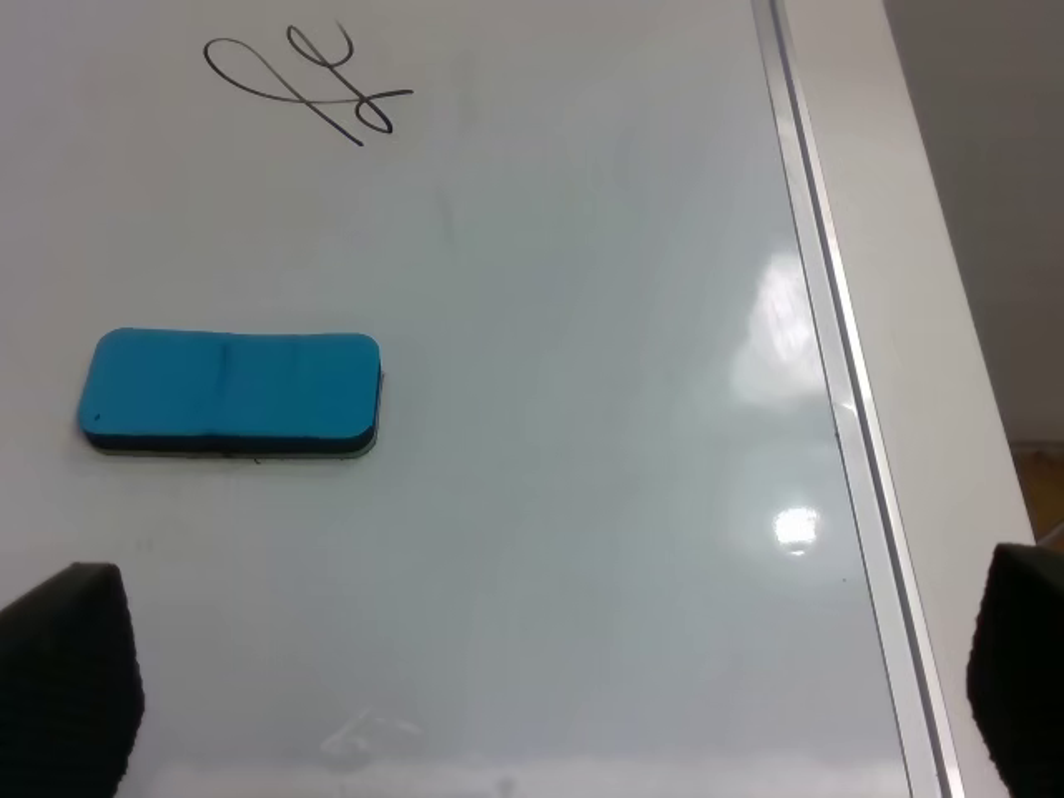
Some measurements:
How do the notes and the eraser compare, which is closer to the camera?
The eraser is the nearer one.
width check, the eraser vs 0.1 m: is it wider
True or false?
false
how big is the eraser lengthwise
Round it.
0.11 m or so.
